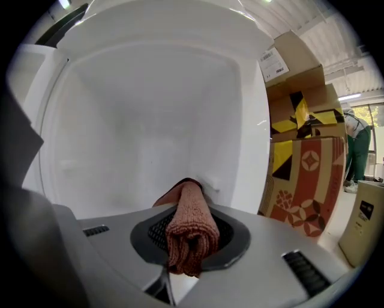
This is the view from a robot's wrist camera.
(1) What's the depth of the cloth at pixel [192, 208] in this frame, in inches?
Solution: The cloth at pixel [192, 208] appears at a camera distance of 2.8in.
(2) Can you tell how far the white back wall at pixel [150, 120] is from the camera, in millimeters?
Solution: The white back wall at pixel [150, 120] is at a depth of 209mm.
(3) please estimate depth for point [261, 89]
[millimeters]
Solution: Relative to the camera, point [261, 89] sits at a depth of 69mm.
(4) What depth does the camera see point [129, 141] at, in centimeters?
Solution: From where the picture was taken, point [129, 141] is about 20.1cm away.
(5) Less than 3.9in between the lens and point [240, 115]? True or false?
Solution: True
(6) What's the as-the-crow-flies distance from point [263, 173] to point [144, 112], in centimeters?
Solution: The distance separating point [263, 173] and point [144, 112] is roughly 25.8cm.
